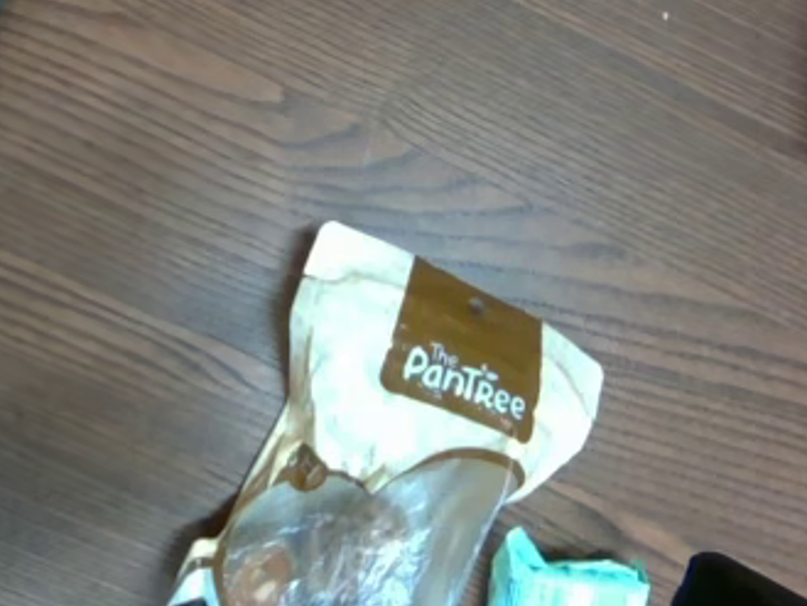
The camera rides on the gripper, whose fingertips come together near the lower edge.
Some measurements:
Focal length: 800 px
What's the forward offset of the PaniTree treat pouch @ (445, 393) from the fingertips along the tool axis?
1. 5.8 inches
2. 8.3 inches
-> 2
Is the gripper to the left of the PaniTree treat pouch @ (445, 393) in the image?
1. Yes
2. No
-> 1
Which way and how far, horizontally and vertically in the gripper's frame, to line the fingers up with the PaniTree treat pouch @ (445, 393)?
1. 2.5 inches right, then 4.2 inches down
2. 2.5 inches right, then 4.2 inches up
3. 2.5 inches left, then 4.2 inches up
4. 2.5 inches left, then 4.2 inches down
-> 1
